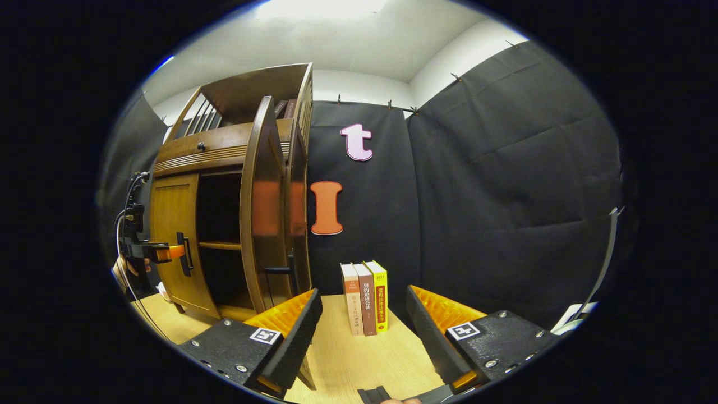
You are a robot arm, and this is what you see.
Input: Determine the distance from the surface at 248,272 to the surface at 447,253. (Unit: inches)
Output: Roughly 37.5 in.
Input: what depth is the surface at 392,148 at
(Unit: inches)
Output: Roughly 43.5 in.
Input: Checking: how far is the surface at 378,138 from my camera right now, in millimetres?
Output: Roughly 1101 mm.
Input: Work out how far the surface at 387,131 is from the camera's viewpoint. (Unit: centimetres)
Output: Roughly 113.1 cm.
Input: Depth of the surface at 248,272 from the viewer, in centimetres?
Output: Roughly 12.5 cm.
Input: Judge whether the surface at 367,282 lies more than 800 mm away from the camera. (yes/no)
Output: No.
